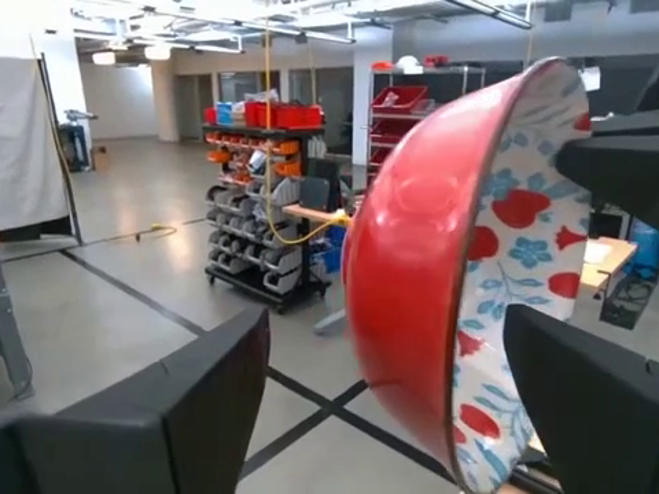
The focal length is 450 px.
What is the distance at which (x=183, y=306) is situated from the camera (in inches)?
127.33

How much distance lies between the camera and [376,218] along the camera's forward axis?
0.321 feet

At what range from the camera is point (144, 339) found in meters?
2.814

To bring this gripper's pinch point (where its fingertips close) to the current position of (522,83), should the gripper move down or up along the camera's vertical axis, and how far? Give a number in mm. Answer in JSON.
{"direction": "up", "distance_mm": 56}

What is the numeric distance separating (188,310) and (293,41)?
4298 millimetres

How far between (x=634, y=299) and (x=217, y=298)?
264.3cm

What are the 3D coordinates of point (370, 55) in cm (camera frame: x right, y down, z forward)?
(54.1, -252.7, 585.8)

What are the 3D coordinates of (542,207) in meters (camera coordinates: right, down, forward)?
(0.079, -0.014, 0.160)

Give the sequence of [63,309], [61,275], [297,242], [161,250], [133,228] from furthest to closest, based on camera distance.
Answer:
[133,228], [161,250], [61,275], [63,309], [297,242]

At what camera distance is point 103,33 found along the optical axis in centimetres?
556.2

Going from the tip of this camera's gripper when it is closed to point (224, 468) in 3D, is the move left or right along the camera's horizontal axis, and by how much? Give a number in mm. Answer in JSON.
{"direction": "left", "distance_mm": 34}

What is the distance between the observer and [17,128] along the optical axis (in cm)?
408.9

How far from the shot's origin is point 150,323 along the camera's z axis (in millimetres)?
3005

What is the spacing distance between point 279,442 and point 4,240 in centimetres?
389.2

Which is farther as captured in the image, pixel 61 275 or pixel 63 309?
pixel 61 275

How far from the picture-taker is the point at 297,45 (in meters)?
6.001

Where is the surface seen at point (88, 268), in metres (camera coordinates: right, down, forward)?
(-2.079, 0.185, 3.925)

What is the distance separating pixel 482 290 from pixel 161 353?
2772mm

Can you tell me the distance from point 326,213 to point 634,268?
5.696 ft

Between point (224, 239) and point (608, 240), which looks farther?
point (224, 239)

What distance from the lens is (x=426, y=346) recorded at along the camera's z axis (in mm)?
82

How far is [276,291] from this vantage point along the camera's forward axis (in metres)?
3.198

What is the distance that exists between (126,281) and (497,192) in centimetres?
386.9

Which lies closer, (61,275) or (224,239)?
(224,239)

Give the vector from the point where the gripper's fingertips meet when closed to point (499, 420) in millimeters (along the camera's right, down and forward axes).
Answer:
(39, 35, 29)

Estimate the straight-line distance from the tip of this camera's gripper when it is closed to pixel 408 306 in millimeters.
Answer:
25

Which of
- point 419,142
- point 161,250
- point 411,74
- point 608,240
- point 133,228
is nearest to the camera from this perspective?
point 419,142
